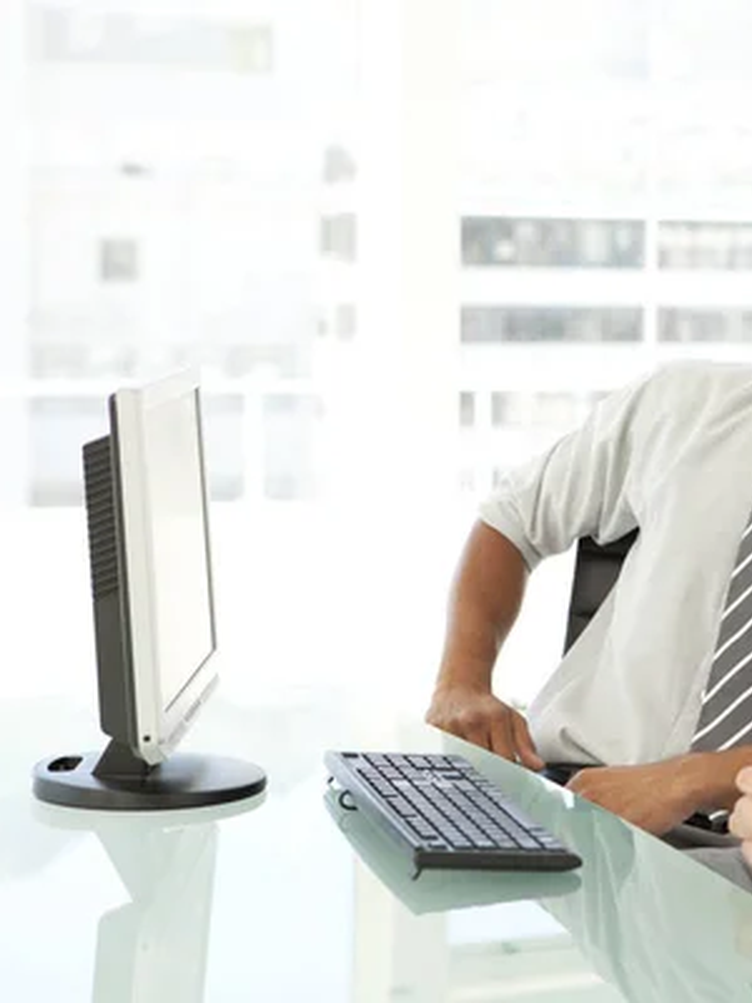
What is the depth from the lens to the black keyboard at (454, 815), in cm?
267.4
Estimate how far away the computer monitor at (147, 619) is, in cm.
275.8
